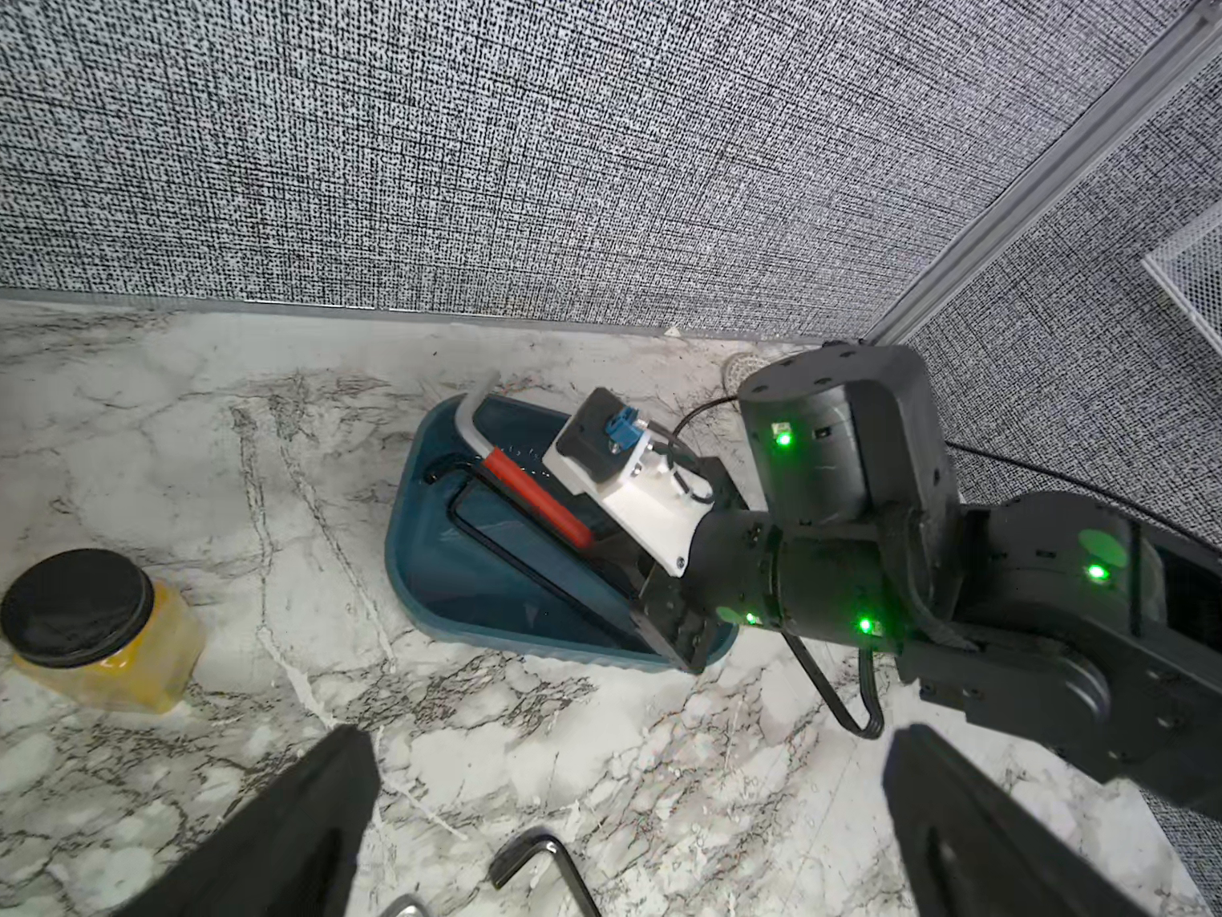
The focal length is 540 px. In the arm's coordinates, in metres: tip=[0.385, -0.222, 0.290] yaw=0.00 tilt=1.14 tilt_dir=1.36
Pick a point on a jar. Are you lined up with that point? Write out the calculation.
Jar: pixel (103, 634)
Spot straight below the gripper: (417, 828)
Gap right in the picture ≈ -0.143 m
Gap up in the picture ≈ 0.053 m
Picture right, in the arm's axes = (cos(yaw), sin(yaw)) = (cos(0.00), sin(0.00)) = (1.000, 0.000)
Picture up, in the arm's axes = (-sin(yaw), cos(yaw)) = (0.000, 1.000)
Move = gap right × picture right + gap up × picture up = -0.143 × (1.000, 0.000) + 0.053 × (0.000, 1.000) = (-0.143, 0.053) m
Goal = tip + move = (0.385, -0.222) + (-0.143, 0.053) = (0.242, -0.169) m
Distance to move = √((-0.143)² + 0.053²) = 0.153 m
Lined up (within 0.02 m)? 0.153 ≥ 0.02, so no
